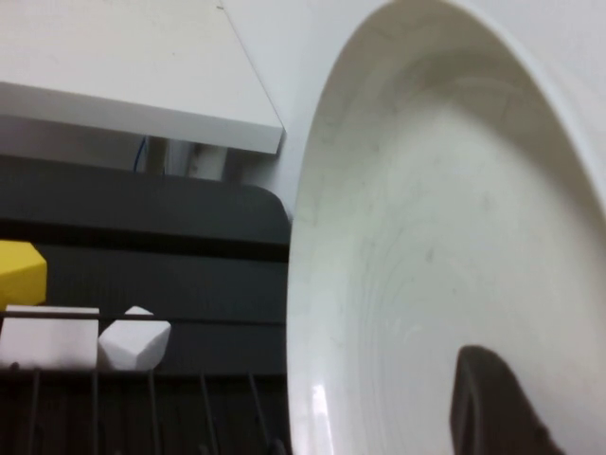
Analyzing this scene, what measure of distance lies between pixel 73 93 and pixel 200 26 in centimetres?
27.7

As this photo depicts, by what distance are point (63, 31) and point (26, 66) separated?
3.85 inches

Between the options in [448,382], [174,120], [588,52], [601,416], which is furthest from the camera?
[174,120]

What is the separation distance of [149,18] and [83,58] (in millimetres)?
168

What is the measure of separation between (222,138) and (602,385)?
20.40 inches

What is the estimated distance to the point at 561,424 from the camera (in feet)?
0.378

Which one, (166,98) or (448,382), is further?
(166,98)

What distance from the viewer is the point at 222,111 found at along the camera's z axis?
0.591 meters

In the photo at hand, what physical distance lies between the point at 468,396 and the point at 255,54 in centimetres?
66.9

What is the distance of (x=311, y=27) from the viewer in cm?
57.4

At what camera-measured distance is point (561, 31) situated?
0.972ft

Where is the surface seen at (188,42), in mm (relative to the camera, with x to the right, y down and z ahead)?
(-129, -235, 699)

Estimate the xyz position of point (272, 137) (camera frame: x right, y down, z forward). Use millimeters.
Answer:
(-24, -103, 602)

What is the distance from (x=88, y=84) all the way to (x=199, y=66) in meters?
0.144

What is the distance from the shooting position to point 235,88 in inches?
25.05

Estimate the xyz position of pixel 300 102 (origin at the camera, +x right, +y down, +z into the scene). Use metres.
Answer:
(0.006, -0.135, 0.582)

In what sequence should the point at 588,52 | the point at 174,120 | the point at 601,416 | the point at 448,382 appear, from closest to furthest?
the point at 601,416 → the point at 448,382 → the point at 588,52 → the point at 174,120

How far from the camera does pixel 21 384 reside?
0.290 meters

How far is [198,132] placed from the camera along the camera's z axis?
1.892 feet

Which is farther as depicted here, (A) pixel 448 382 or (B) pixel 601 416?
(A) pixel 448 382

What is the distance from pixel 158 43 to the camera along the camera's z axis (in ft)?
2.187

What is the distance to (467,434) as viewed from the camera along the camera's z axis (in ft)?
0.334

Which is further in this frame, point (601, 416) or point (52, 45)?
point (52, 45)
